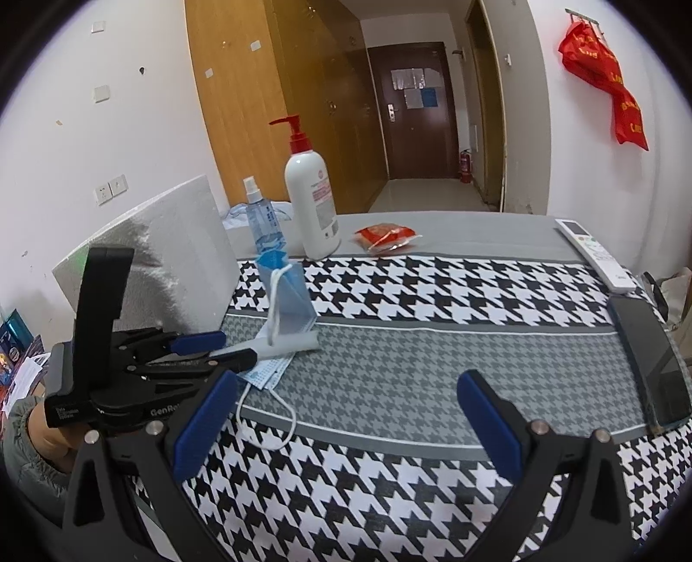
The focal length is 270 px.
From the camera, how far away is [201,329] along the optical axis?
24.5 centimetres

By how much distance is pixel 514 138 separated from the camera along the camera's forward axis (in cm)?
121.6

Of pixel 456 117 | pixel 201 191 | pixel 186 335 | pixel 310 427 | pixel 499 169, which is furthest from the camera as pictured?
pixel 456 117

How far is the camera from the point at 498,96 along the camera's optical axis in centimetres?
163.0

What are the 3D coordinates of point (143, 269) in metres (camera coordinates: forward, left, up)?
(0.180, 0.176, 0.021)

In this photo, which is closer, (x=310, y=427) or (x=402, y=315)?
(x=310, y=427)

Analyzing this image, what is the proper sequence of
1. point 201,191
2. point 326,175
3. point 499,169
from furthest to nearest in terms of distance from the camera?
1. point 499,169
2. point 326,175
3. point 201,191

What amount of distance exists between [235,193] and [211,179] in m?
0.19

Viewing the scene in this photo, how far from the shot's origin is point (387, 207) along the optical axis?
2650 millimetres

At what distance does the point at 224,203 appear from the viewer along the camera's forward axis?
1557mm

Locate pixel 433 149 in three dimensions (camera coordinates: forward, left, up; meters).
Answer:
(3.133, -1.204, 2.003)

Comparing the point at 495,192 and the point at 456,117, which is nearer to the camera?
the point at 495,192

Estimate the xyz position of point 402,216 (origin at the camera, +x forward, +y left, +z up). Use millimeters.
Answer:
(440, -97, 135)

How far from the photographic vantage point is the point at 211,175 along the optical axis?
1397mm

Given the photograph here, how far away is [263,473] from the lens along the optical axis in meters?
0.14

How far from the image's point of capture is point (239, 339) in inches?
10.26

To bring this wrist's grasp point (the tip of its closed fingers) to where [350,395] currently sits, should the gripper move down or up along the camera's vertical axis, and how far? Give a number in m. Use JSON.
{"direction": "down", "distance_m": 0.039}

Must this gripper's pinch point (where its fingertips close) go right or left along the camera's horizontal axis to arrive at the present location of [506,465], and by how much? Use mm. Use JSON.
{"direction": "right", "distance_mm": 50}

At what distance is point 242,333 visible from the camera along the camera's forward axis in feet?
0.88

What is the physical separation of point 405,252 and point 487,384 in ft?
0.88

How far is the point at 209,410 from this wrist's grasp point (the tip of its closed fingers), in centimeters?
7.1

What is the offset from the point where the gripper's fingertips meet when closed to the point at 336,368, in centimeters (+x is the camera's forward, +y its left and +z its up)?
(8.2, 0.9, -2.4)

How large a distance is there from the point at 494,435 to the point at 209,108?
185.2cm

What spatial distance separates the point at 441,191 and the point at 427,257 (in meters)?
3.03

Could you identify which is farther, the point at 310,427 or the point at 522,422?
the point at 310,427

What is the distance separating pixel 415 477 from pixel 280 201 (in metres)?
1.57

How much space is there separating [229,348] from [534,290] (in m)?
0.32
